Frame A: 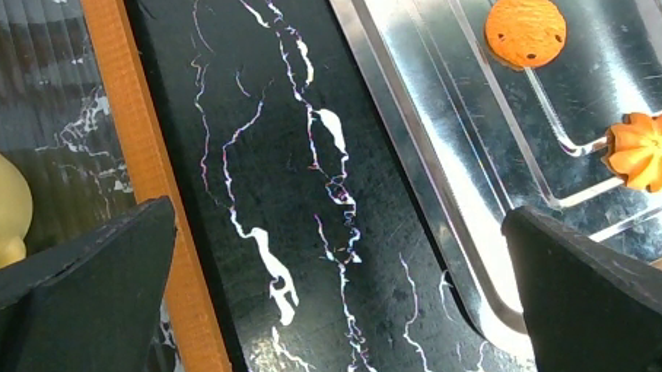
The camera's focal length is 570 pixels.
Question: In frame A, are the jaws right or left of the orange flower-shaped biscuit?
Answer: Left.

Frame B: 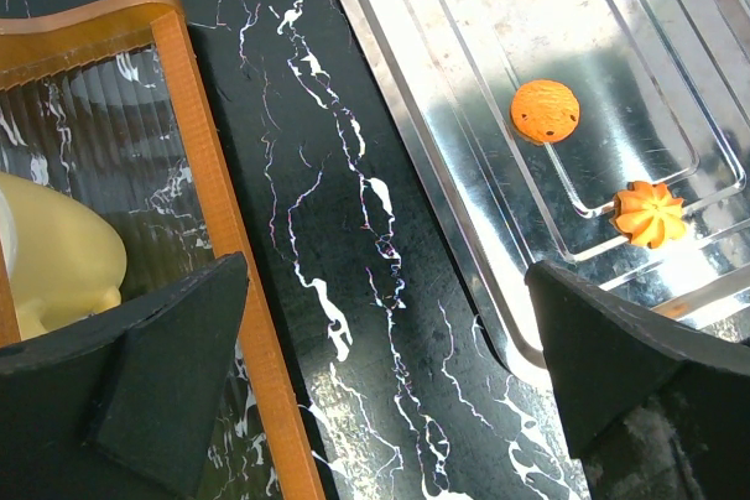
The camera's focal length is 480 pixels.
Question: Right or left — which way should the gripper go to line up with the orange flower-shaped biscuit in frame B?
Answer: Right.

